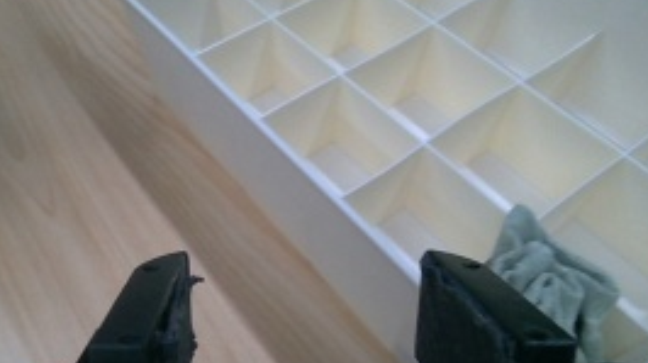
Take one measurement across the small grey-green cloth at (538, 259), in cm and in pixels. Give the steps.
Physical size ≈ 5.4 cm
Opposite edges: (504, 220), (601, 330)
Apparent size = sqrt((601 - 504)^2 + (330 - 220)^2) = 147 px
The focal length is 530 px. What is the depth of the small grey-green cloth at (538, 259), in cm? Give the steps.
Depth = focal length * physical size / apparent size = 530 * 5.4 / 147 = 19.5 cm
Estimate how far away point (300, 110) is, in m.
0.266
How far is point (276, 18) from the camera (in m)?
0.283
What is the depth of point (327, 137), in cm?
29.1
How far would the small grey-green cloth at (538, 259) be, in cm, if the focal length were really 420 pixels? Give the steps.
Depth = focal length * physical size / apparent size = 420 * 5.4 / 147 = 15.4 cm
